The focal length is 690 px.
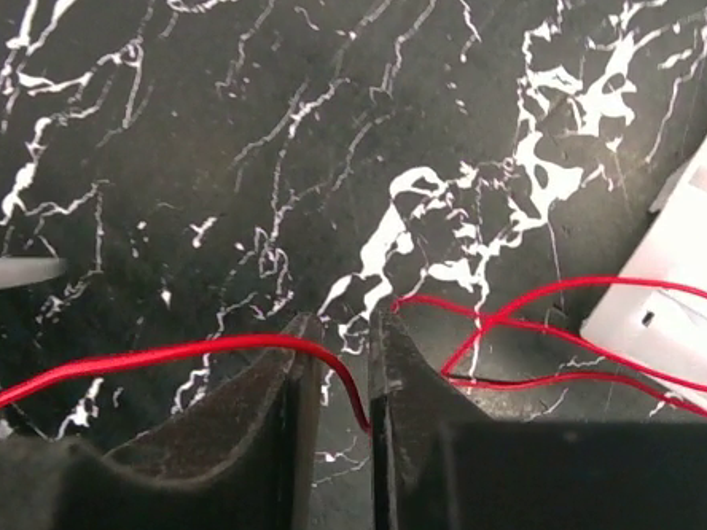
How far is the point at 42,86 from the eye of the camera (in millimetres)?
334

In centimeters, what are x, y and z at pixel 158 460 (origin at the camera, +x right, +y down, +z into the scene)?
(-1.9, 1.9, 7.0)

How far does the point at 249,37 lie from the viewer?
29.8cm

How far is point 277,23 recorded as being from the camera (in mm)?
294

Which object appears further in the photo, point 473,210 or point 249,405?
point 473,210

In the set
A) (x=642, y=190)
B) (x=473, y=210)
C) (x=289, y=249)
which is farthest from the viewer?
(x=289, y=249)

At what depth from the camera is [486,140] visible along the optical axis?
26.7 centimetres

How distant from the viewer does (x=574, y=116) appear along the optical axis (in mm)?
256

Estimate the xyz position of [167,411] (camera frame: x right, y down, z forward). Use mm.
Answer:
(-83, 66, 315)

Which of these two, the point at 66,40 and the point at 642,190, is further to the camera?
the point at 66,40

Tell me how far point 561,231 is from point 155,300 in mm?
180

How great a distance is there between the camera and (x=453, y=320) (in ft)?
0.894

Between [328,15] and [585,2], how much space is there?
4.06 inches

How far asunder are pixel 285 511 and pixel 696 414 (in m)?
0.189

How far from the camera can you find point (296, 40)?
0.291m

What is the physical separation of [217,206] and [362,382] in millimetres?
99

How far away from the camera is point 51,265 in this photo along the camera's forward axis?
332mm

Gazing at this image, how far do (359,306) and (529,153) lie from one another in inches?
3.59

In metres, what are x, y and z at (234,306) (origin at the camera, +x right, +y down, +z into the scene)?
(-0.051, 0.018, 0.303)

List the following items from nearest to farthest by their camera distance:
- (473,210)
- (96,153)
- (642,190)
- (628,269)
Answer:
1. (628,269)
2. (642,190)
3. (473,210)
4. (96,153)

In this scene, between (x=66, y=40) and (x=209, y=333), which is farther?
(x=66, y=40)

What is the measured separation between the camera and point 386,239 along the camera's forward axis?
0.920 ft

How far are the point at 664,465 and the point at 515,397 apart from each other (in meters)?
0.241
